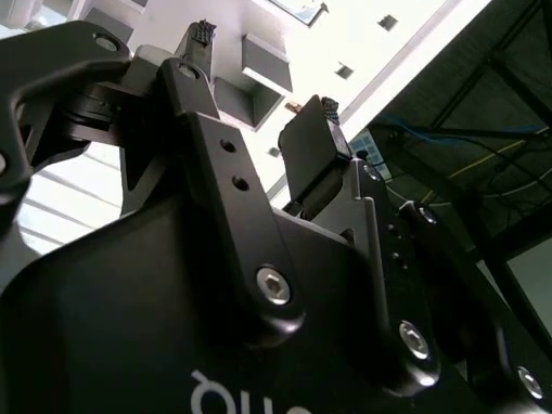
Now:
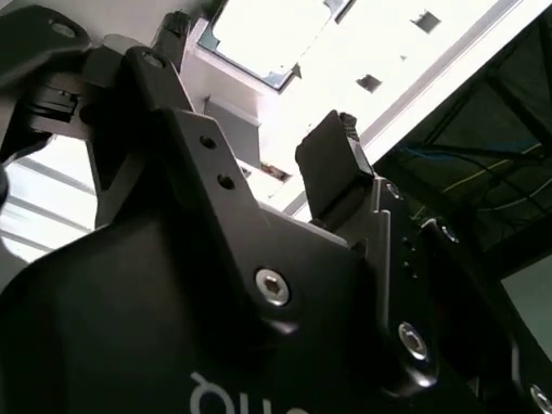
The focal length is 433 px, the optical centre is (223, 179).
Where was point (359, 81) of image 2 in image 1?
[379, 22]
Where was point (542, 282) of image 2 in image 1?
[548, 262]
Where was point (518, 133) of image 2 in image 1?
[524, 118]
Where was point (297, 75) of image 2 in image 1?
[325, 10]
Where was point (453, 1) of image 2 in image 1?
out of view
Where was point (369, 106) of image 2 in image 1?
[387, 44]
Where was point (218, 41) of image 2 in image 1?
out of view
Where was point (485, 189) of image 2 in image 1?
[491, 174]
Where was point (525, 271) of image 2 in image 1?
[531, 252]
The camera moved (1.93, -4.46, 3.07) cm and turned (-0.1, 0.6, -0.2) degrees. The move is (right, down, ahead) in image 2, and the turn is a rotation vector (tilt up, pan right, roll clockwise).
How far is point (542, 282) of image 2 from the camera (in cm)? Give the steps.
In image 1: (548, 262)
Lens distortion: too large to triangulate
Estimated depth: about 107.6 cm
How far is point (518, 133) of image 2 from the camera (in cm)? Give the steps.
In image 1: (524, 118)
Lens distortion: too large to triangulate
Estimated depth: about 117.5 cm
